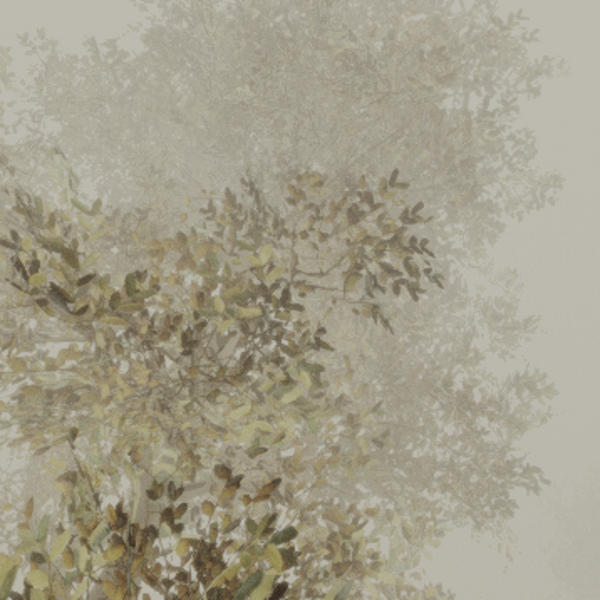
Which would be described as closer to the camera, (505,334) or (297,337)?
(297,337)

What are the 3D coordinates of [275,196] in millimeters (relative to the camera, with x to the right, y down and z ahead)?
(-393, -1902, 9628)

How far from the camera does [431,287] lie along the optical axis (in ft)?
32.9

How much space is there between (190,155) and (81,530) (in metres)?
10.0

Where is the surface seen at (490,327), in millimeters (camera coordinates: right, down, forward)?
(3899, 525, 10620)

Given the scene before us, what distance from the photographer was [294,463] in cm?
475

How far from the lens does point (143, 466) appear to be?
19.2ft

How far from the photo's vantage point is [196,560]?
3182mm

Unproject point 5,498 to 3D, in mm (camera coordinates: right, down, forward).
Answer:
(-4265, 2844, 9128)

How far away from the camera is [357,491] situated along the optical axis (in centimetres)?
925

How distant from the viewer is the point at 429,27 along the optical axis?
812 cm

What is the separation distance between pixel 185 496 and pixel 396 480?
3.43 m

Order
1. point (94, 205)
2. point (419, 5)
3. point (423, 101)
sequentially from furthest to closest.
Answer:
point (419, 5) > point (423, 101) > point (94, 205)

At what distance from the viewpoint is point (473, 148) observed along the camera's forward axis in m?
7.94

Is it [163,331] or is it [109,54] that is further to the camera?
[109,54]

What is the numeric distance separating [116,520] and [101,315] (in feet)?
3.51

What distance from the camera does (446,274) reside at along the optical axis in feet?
31.7

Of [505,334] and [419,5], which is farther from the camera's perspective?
[505,334]

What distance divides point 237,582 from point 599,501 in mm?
31466

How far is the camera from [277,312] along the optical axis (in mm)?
3669

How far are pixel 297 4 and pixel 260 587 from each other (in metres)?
7.27

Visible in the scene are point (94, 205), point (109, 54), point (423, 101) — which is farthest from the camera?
point (109, 54)

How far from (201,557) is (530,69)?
8.09 meters
